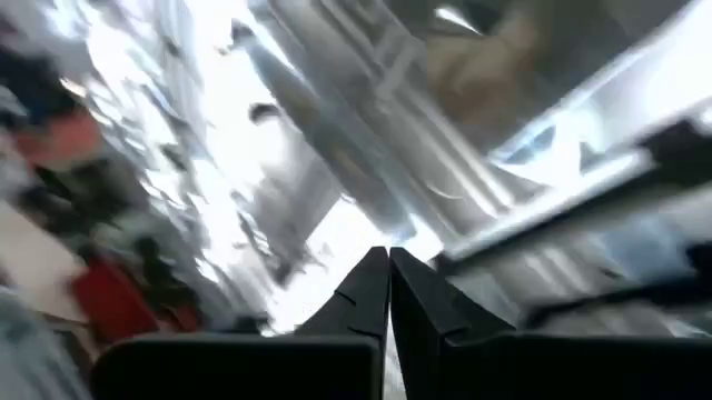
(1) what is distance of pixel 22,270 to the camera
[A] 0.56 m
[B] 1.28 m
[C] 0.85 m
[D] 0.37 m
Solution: B
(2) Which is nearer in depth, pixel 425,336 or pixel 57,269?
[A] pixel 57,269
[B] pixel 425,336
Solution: B
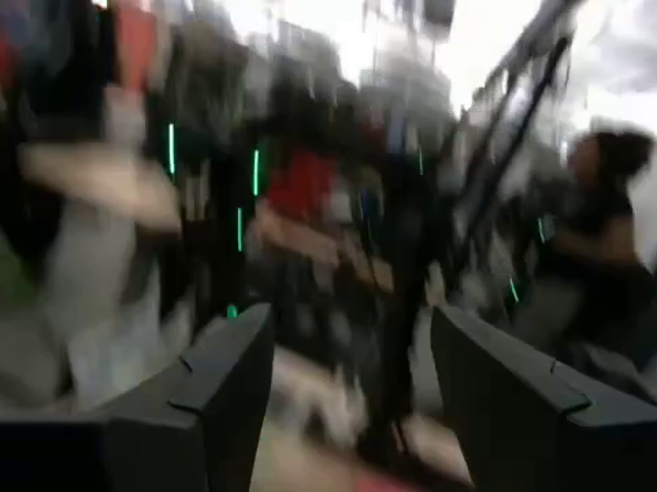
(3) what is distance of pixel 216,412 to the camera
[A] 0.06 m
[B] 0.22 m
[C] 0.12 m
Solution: A
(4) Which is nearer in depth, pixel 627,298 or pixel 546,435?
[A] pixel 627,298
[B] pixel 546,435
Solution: B
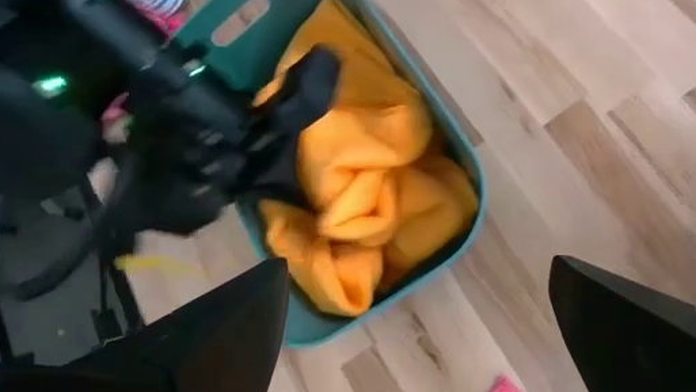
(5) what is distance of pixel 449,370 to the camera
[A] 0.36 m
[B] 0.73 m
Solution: A
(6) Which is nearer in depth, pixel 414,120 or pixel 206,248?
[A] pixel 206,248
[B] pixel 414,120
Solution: B
